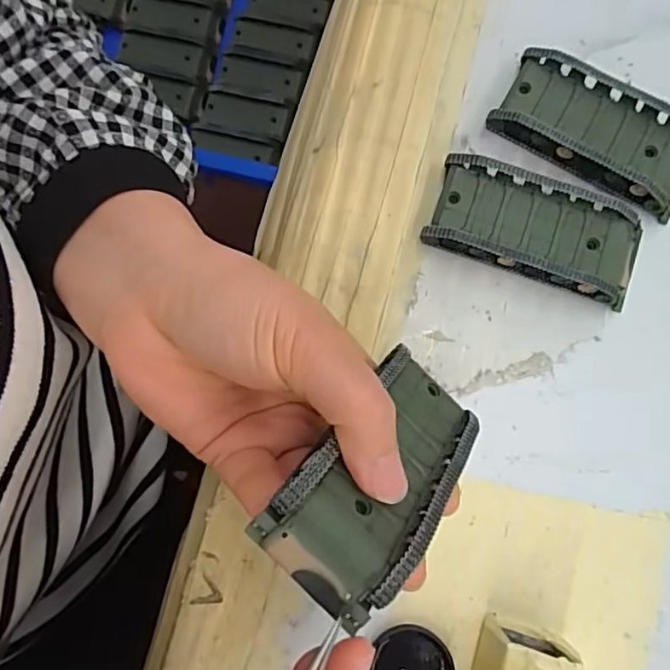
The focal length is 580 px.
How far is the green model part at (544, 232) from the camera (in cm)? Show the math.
Endpoints: (440, 191), (635, 262)
Actual span ≈ 9.5 cm
Span in the image = √((635 - 440)² + (262 - 191)²) = 208 px
Depth = focal length · actual span / span in the image = 580 · 9.5 / 208 = 26.5 cm
